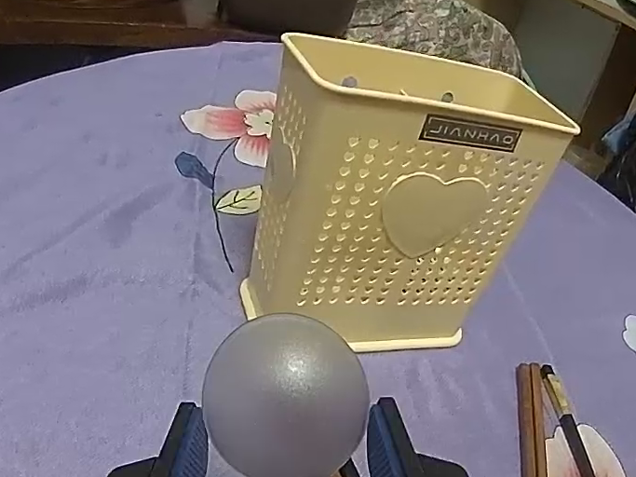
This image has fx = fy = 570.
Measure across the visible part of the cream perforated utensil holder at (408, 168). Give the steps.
Real span ~ 16.6 cm
Edges: (385, 349), (435, 57)
Span in pixels = sqrt((435 - 385)**2 + (349 - 57)**2) = 296 px
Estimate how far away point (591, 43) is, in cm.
111.9
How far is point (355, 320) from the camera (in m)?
0.307
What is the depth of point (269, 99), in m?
0.576
